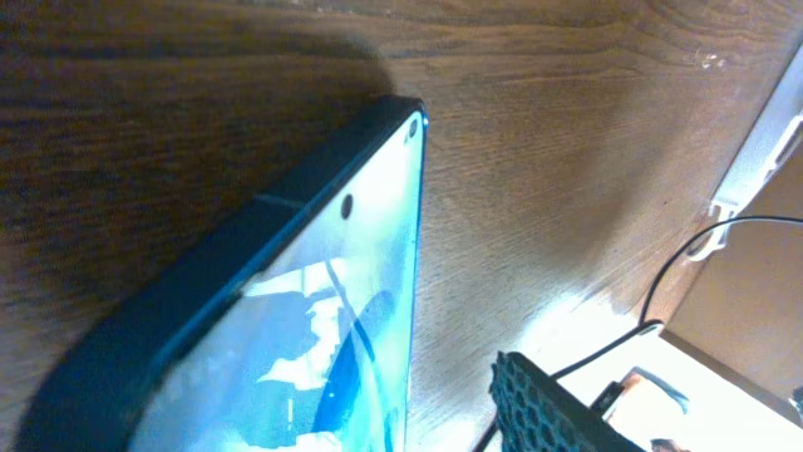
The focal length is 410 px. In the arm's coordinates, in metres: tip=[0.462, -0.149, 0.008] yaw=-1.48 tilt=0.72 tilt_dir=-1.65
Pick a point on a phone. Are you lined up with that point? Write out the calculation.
Phone: at (249, 358)
Spot straight below the gripper: (379, 352)
Offset right in the picture ≈ -0.031 m
Offset up in the picture ≈ 0.027 m
Picture right, in the arm's axes = (cos(yaw), sin(yaw)) = (cos(-1.48), sin(-1.48)) = (0.091, -0.996)
Picture up, in the arm's axes = (-sin(yaw), cos(yaw)) = (0.996, 0.091)
Move = offset right × picture right + offset up × picture up = -0.031 × (0.091, -0.996) + 0.027 × (0.996, 0.091) = (0.024, 0.033) m
Goal = tip + move = (0.462, -0.149) + (0.024, 0.033) = (0.486, -0.116) m
Length of the move = √(0.024² + 0.033²) = 0.041 m
Lined up (within 0.02 m)? 0.041 ≥ 0.02, so no
